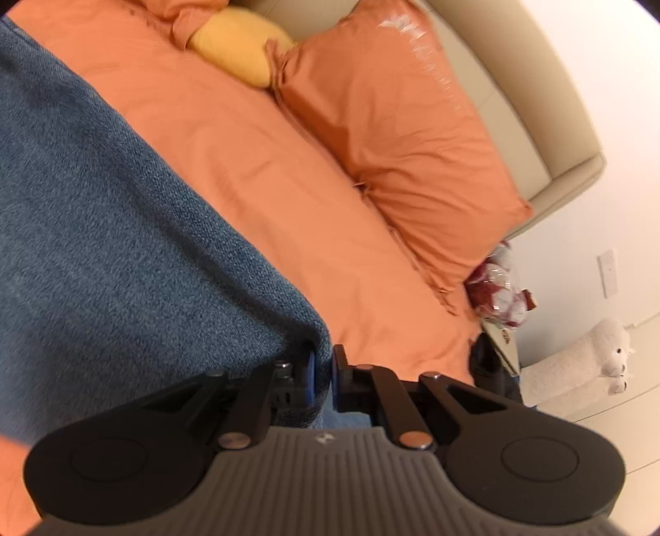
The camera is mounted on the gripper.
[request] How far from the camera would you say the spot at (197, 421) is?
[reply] 6.1 cm.
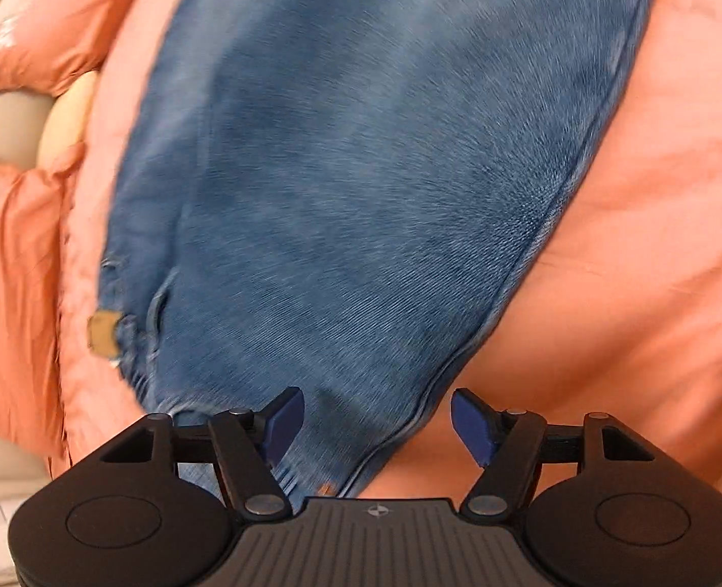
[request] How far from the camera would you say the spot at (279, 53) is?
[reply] 19.0 cm.
